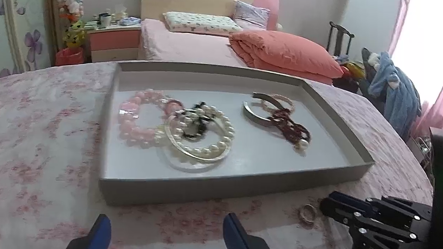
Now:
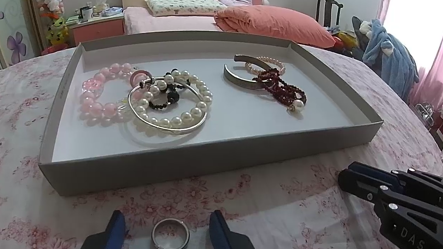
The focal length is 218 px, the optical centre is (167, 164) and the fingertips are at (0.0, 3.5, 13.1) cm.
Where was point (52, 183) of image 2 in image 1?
[104, 195]
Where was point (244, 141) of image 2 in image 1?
[259, 176]
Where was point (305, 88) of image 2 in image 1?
[310, 127]
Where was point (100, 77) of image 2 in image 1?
[136, 100]
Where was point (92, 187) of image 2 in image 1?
[138, 201]
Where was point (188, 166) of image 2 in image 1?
[214, 191]
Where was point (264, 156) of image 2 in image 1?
[273, 187]
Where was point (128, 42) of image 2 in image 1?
[159, 68]
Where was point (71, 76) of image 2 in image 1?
[112, 97]
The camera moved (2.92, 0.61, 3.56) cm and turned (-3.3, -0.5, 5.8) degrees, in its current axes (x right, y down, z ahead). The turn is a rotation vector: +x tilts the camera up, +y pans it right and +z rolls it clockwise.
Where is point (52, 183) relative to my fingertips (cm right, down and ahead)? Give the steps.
In image 1: (104, 195)
Lens distortion: too large to triangulate
Depth ~ 12.3 cm
Right of the camera ~ -7.3 cm
Down from the camera ~ 1.2 cm
From the fingertips = (right, down, depth) - fingertips = (-7.3, 1.2, 12.3) - (0.0, 3.5, 13.1) = (-7.3, -2.3, -0.8) cm
Is that point where the fingertips would close? no
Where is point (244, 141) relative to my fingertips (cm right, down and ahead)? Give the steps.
In image 1: (259, 176)
Lens distortion: too large to triangulate
Depth ~ 12.3 cm
Right of the camera ~ 4.5 cm
Down from the camera ~ -1.4 cm
From the fingertips = (right, down, depth) - fingertips = (4.5, -1.4, 12.3) - (0.0, 3.5, 13.1) = (4.5, -4.9, -0.8) cm
Is that point where the fingertips would close? no
